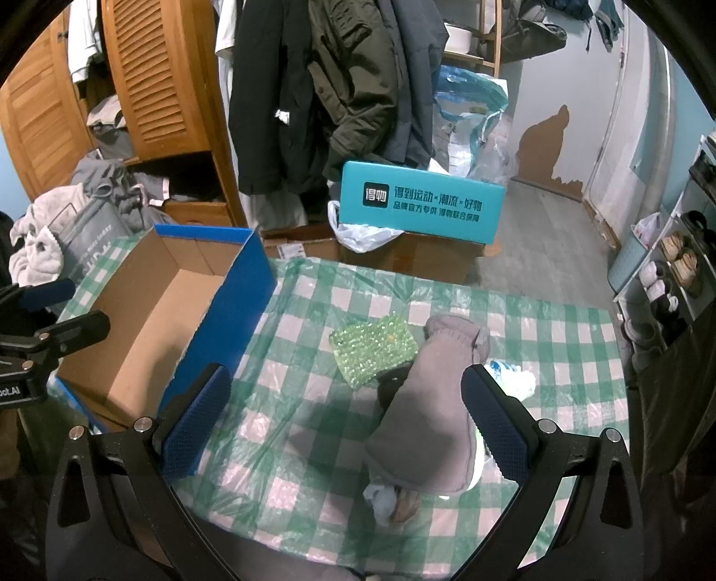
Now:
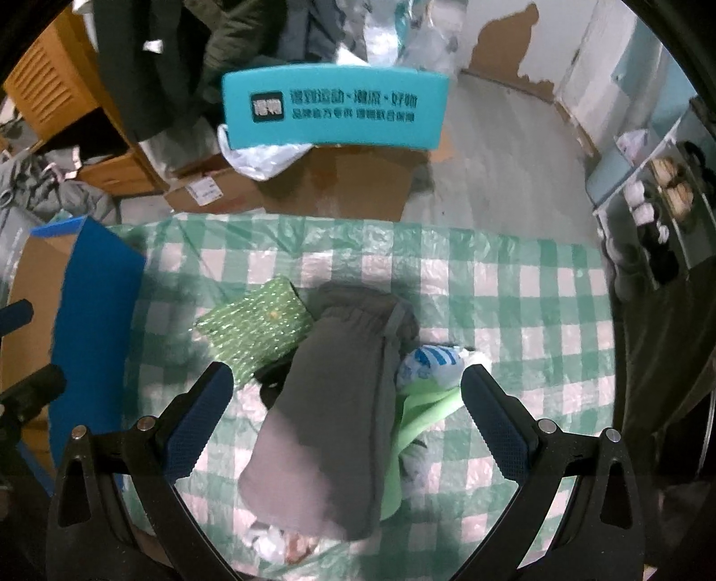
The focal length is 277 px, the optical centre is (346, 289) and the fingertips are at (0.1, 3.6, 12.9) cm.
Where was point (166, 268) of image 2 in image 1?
[300, 294]
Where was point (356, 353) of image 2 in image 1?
[458, 357]
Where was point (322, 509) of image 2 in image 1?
[435, 466]
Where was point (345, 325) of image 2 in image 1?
[451, 338]
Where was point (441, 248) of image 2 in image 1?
[501, 307]
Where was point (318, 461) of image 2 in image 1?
[435, 429]
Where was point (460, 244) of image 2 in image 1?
[512, 304]
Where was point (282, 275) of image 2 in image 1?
[396, 313]
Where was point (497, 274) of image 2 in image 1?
[536, 326]
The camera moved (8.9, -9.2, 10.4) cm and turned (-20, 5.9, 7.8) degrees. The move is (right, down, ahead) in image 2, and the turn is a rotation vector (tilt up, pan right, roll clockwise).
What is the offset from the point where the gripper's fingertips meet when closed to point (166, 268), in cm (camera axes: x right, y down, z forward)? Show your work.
Same point in image 1: (300, 294)
Lens distortion: too large to triangulate
Depth by eye ~ 26.4 cm
Right of the camera ~ -20.3 cm
Down from the camera ~ -2.4 cm
Offset = (right, down, depth) - fingertips = (-20.3, -2.4, 26.4) - (0.1, 3.6, 12.9) = (-20.4, -6.0, 13.5) cm
Is that point where the fingertips would close? no
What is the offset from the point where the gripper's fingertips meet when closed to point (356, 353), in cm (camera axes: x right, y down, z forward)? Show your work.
Same point in image 1: (458, 357)
Lens distortion: small
Corrected for the turn = (458, 357) rotated by (20, -5.9, -7.8) degrees = (426, 245)
Disparity in y = 245 - 353 = -108 px
Pixels from centre = 245 - 289 = -44 px
Depth = (focal length * move down - pixels from centre * move ahead) / disparity = (277 * (-9.2) - (-44) * 10.4) / (-108) = (-2548.4 - (-457.6)) / (-108) = -2090.8 / (-108) = 19.4 cm
Right of the camera = (x - centre x) * depth / focal length = (356 - 346) * 19.4 / 277 = 0.7 cm
Down from the camera = (y - centre y) * depth / focal length = (353 - 289) * 19.4 / 277 = 4.5 cm
Offset = (right, down, depth) - fingertips = (0.7, 4.5, 19.4) - (0.1, 3.6, 12.9) = (0.6, 0.9, 6.5) cm
Is that point where the fingertips would close? no
